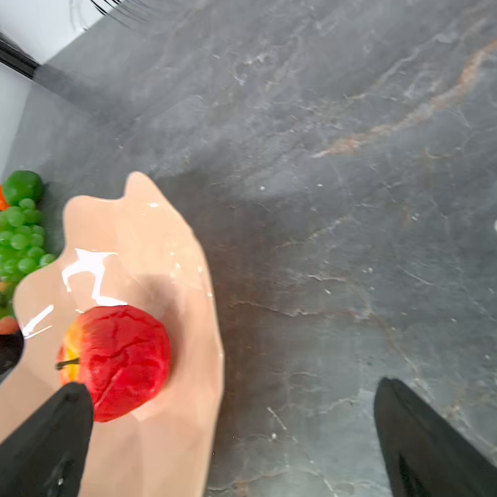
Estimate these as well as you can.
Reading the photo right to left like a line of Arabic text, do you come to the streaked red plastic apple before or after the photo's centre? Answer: after
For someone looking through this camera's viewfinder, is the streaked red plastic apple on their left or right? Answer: left
